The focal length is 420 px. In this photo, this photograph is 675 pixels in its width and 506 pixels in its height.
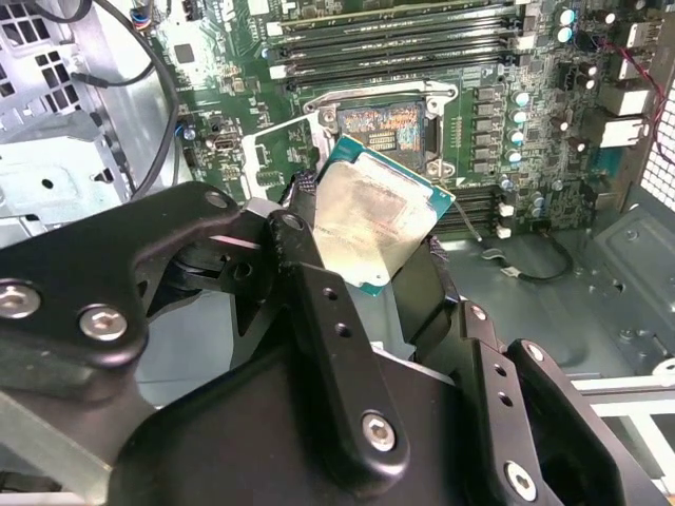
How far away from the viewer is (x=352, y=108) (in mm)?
279

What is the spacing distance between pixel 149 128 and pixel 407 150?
18.9cm

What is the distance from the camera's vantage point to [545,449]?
0.095 m

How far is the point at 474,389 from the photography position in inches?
3.35

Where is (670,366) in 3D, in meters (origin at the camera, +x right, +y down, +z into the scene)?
(0.169, 0.058, 0.209)

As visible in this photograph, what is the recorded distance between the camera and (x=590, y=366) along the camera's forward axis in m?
0.232

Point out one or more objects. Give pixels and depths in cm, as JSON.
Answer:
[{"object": "cpu cover", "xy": [323, 137], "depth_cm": 28.6}]

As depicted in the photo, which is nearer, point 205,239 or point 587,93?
point 205,239

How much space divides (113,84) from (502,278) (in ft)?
1.001

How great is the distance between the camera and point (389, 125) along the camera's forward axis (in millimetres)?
285

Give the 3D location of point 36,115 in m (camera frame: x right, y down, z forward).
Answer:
(-0.178, -0.081, 0.247)

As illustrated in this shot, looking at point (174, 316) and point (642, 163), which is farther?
point (174, 316)

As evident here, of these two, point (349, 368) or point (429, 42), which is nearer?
point (349, 368)

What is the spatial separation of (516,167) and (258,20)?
20.2 cm

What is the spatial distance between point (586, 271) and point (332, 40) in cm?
23.0

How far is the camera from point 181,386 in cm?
24.7

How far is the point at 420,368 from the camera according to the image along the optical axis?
9.2 cm

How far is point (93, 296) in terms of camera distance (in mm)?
63
